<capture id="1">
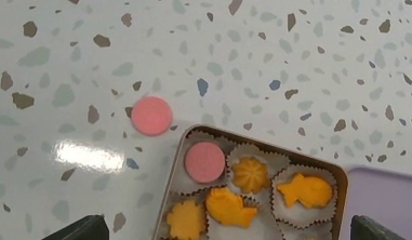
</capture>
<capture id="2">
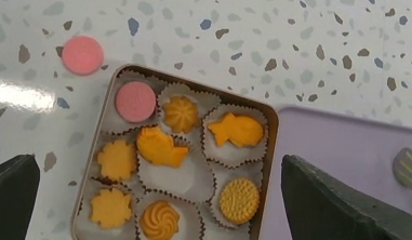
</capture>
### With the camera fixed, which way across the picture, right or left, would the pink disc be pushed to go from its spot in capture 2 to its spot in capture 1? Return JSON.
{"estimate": "right"}

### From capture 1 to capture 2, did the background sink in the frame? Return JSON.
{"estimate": "no"}

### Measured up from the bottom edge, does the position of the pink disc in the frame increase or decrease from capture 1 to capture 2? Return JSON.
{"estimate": "increase"}

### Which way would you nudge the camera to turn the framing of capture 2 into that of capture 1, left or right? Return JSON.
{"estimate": "left"}

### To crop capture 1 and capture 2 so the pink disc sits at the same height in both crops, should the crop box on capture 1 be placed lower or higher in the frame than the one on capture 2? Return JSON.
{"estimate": "lower"}

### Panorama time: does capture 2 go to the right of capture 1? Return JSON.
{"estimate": "yes"}

